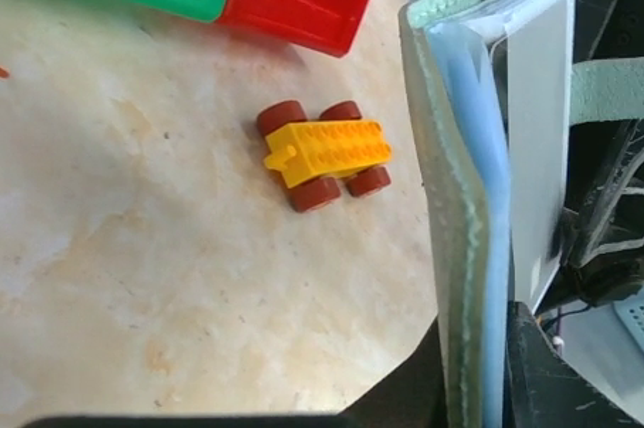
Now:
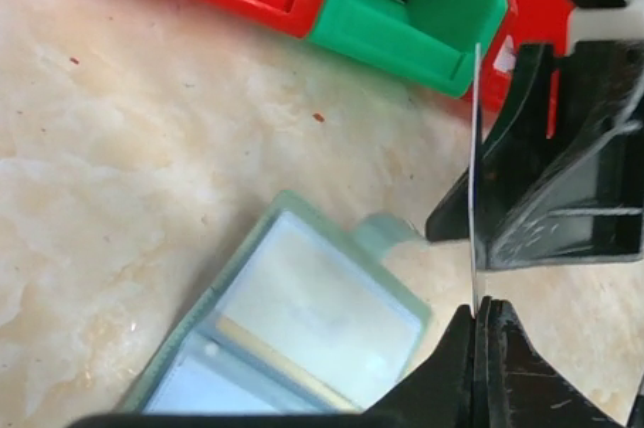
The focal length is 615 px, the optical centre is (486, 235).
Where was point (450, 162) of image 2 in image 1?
[217, 106]
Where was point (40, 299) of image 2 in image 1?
out of view
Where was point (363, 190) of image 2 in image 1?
[98, 167]
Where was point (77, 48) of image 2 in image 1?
out of view
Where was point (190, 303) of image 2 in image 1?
out of view
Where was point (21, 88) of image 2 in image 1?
out of view
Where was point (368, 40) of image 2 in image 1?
out of view
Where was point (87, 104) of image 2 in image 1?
out of view
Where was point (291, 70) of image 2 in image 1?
out of view
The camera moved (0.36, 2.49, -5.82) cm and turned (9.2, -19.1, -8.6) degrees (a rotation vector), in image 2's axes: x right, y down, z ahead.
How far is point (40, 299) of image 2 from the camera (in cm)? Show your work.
In image 1: out of view, so can't triangulate
Estimated depth: about 21.7 cm
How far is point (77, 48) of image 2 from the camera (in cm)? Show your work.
In image 1: out of view, so can't triangulate
Estimated depth: about 25.6 cm
